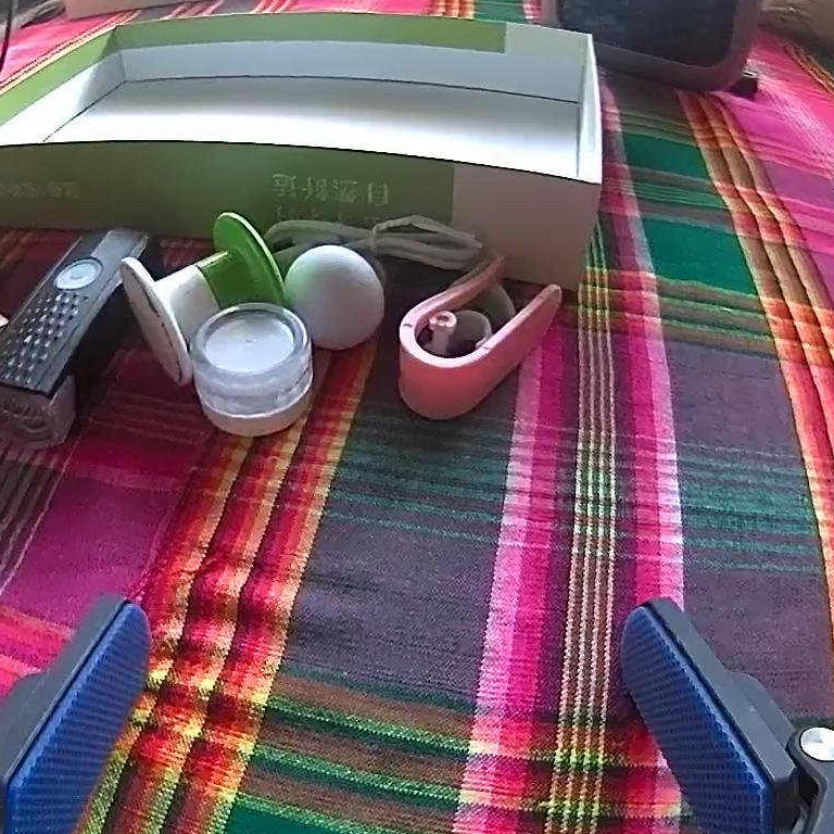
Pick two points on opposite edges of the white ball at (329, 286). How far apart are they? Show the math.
Physical size ≈ 2.6 cm
Opposite edges: (306, 250), (365, 339)
Size in the image = sqrt((365 - 306)^2 + (339 - 250)^2) = 107 px
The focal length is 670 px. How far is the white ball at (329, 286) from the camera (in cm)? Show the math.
Depth = focal length * physical size / size in the image = 670 * 2.6 / 107 = 16.3 cm
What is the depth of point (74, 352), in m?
0.14
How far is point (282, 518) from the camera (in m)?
0.14
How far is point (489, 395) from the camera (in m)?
0.16
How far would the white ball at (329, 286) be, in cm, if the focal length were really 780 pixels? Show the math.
Depth = focal length * physical size / size in the image = 780 * 2.6 / 107 = 19.0 cm
